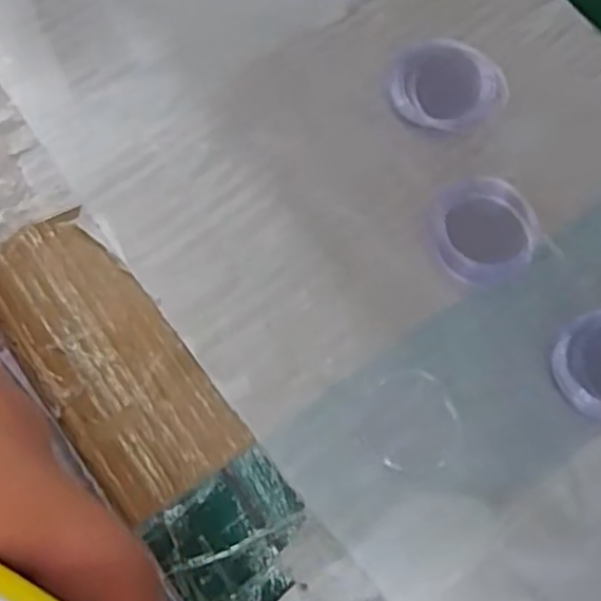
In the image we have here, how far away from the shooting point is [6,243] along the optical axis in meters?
0.330

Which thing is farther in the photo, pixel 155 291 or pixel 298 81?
pixel 298 81

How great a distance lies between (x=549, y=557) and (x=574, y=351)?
3.52 inches

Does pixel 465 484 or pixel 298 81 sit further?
pixel 298 81

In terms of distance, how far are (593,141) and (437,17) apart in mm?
99

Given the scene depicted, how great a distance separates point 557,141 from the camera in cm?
37.6

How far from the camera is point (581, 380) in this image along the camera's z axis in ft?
1.129

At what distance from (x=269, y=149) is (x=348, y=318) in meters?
0.094

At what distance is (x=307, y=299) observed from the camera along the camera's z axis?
34.3 centimetres

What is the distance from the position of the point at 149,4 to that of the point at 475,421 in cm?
26.4

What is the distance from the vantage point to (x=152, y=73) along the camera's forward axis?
1.189 ft

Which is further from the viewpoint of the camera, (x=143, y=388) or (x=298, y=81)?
(x=298, y=81)

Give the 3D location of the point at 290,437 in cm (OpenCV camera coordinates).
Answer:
(-0.7, 6.2, 33.1)

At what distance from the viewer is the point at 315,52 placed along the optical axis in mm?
378

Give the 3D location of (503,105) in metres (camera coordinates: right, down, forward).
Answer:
(0.093, -0.093, 0.364)

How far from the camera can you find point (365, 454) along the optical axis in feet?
1.086

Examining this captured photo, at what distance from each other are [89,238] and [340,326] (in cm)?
12.7

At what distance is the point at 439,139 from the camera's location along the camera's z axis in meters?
0.365

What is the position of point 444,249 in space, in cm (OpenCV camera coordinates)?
(6.4, -2.4, 35.1)

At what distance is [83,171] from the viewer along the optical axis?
0.344m
